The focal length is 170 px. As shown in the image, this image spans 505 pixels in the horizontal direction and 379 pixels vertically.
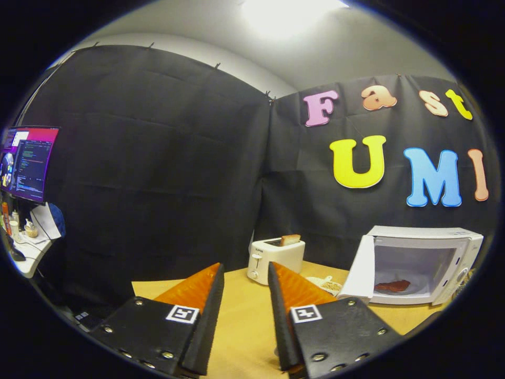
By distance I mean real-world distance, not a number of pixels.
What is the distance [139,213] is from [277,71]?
108.24 inches

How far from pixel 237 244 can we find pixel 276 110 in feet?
3.835

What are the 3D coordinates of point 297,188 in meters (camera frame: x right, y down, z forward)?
(0.252, -0.006, 0.943)

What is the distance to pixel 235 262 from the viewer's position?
955 millimetres

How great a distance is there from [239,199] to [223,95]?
802mm

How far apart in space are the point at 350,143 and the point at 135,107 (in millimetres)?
1127

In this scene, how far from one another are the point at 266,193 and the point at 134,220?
0.778 m

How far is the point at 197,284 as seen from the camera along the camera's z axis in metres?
0.097

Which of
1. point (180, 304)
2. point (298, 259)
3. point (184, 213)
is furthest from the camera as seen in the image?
point (184, 213)

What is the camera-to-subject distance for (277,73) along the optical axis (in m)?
2.096

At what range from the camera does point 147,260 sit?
2.118ft

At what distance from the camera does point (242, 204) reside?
3.326ft

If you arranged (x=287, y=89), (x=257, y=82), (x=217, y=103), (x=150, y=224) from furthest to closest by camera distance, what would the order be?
1. (x=287, y=89)
2. (x=257, y=82)
3. (x=217, y=103)
4. (x=150, y=224)

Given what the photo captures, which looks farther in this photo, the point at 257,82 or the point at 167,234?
the point at 257,82

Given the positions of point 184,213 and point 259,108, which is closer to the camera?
point 184,213

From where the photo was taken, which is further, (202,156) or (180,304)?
(202,156)

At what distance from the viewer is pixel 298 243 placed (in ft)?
1.847

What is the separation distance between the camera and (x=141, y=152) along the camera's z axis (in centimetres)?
66.6

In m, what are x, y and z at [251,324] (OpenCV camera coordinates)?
(0.001, 0.343, 0.268)

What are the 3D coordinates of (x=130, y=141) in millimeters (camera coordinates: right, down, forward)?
(-561, -264, 625)

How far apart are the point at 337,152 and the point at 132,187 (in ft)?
3.392

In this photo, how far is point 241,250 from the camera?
3.228 ft

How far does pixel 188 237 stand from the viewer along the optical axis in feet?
2.606
